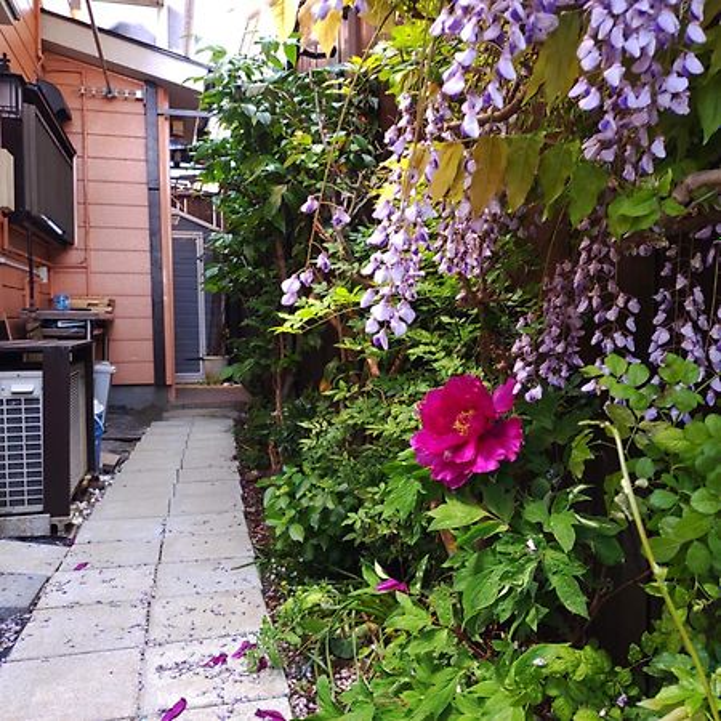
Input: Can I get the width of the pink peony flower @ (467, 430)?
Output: 0.6 ft
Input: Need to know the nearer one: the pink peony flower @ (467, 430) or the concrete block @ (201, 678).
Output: the pink peony flower
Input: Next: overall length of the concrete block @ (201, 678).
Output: 0.8 ft
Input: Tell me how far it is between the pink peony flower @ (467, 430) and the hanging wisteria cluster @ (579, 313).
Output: 0.9 ft
